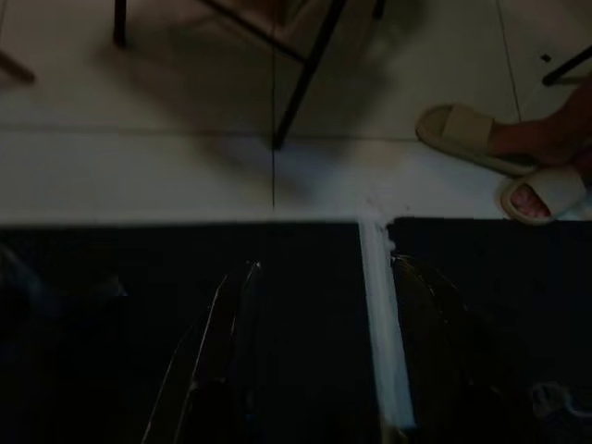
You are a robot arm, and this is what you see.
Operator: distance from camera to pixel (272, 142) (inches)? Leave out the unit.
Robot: 34.4
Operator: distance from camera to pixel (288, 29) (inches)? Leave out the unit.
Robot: 40.6
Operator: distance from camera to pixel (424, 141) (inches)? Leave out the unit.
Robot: 35.8
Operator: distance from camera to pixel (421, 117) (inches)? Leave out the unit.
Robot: 37.0
